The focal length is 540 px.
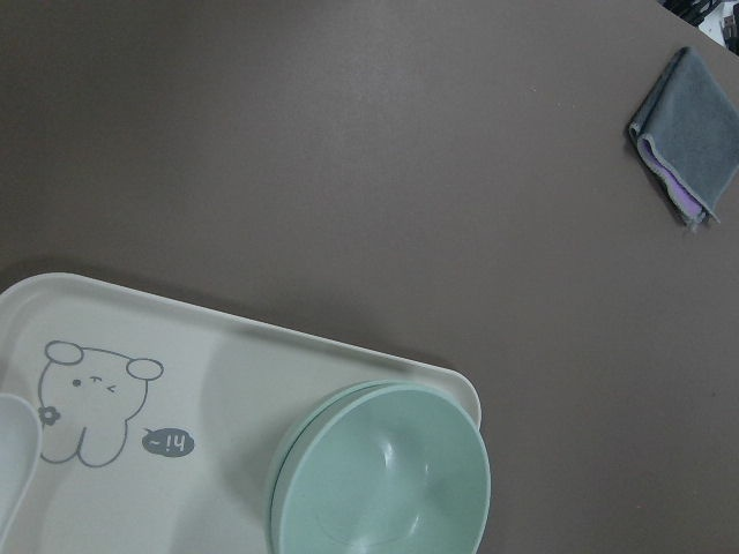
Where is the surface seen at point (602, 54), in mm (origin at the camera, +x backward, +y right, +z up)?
(-461, 200, 194)

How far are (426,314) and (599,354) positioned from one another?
17.3cm

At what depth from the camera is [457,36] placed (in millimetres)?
398

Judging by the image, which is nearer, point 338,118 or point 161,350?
point 161,350

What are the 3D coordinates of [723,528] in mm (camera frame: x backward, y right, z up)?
(-519, 344, -242)

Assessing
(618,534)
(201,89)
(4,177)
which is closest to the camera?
(4,177)

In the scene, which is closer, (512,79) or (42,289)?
(42,289)

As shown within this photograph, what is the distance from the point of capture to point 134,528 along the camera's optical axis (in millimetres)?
298

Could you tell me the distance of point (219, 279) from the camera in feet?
1.053

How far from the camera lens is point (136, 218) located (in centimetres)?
30.2

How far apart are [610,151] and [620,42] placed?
3.94 inches

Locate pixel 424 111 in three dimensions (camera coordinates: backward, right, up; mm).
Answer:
(-384, 39, 121)

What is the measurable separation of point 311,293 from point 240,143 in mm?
102

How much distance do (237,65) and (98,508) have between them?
10.49 inches

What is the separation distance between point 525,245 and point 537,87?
0.128 m

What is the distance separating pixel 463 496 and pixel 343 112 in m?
0.256

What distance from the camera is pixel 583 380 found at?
17.49 inches

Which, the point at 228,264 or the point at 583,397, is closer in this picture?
the point at 228,264

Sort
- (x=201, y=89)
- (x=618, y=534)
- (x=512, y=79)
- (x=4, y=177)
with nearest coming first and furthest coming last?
(x=4, y=177), (x=201, y=89), (x=512, y=79), (x=618, y=534)

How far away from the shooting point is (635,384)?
1.541ft

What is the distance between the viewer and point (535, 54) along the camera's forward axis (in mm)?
429

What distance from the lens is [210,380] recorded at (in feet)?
1.042

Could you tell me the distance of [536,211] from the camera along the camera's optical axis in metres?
0.426
